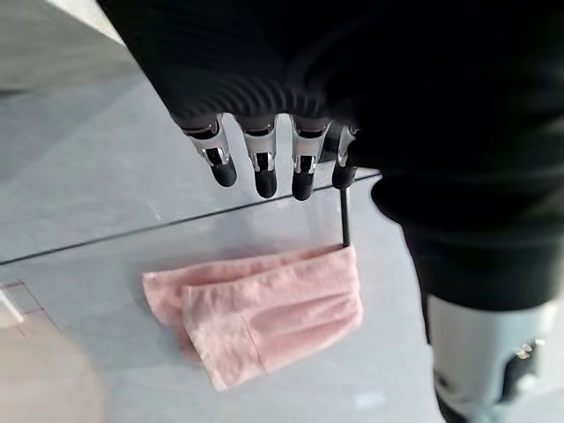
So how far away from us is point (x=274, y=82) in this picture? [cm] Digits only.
6.8

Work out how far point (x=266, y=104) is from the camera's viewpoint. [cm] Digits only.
7.9

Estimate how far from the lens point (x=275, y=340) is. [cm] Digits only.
50.8

